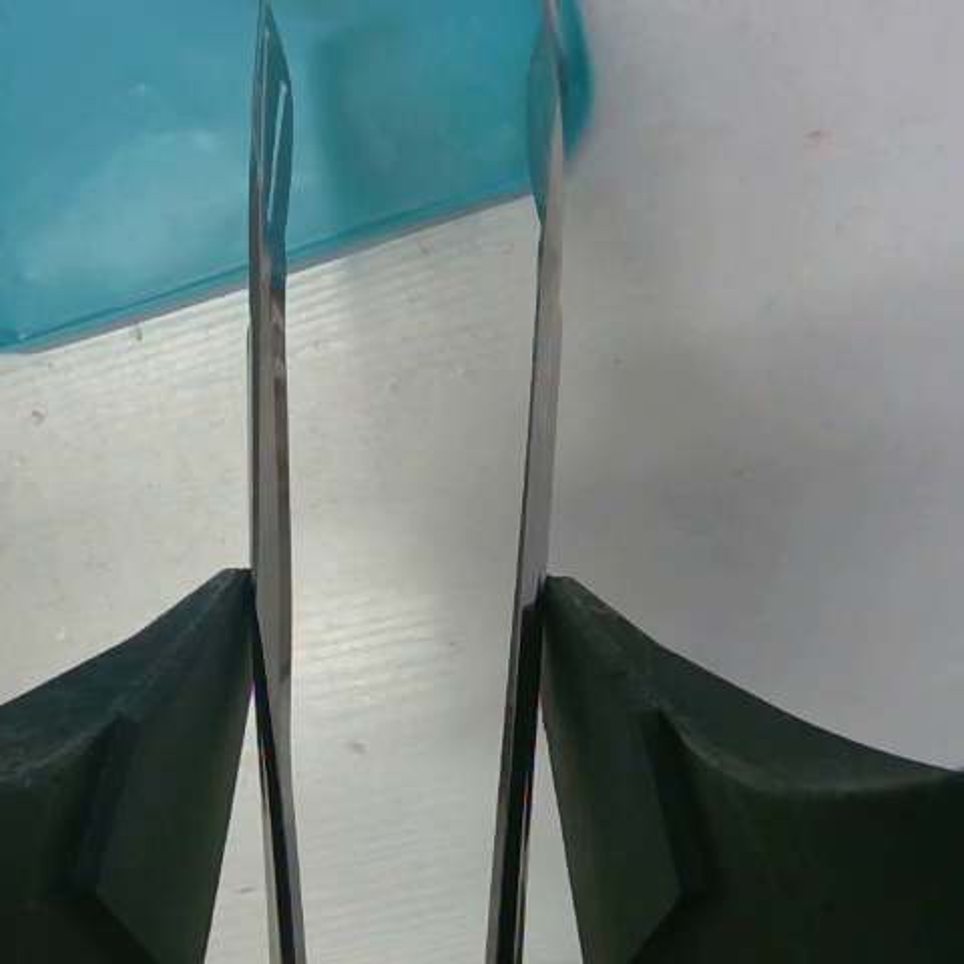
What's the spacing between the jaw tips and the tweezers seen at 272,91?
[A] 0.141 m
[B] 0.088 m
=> A
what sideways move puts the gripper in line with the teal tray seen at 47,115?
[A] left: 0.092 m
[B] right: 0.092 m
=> A
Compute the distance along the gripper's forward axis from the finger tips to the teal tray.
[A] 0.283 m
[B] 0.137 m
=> B
